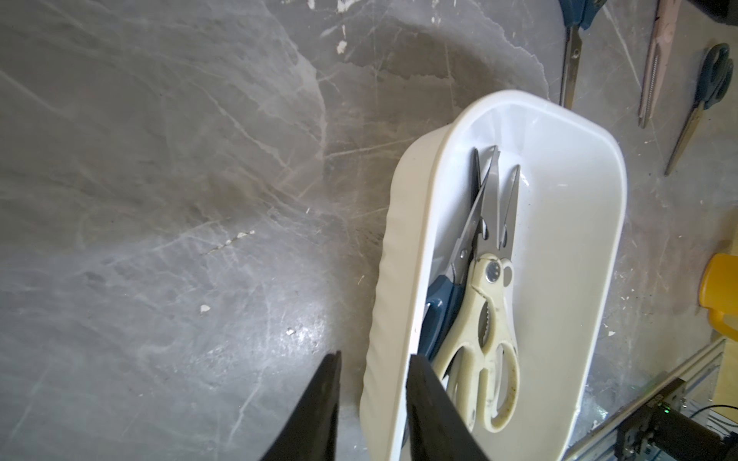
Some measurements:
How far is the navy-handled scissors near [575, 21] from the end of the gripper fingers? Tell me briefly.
Around 29.3 centimetres to the navy-handled scissors near [575, 21].

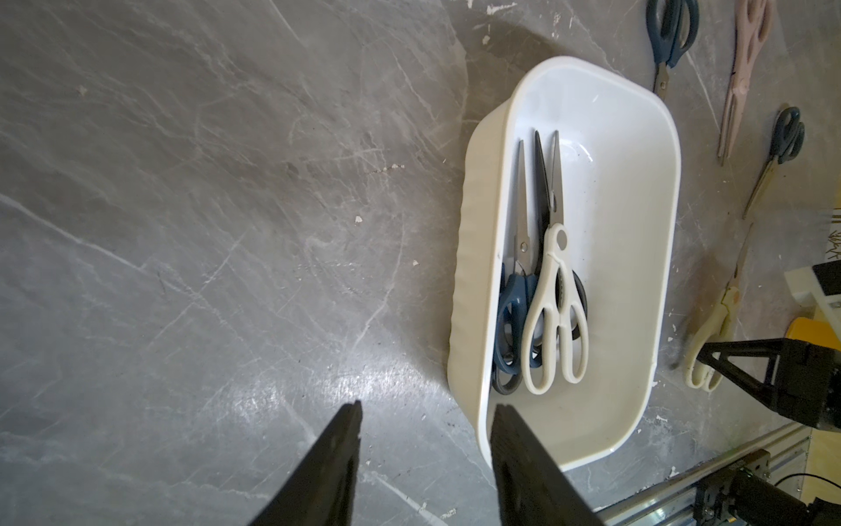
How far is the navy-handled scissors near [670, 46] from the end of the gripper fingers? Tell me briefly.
Around 39.6 centimetres to the navy-handled scissors near [670, 46].

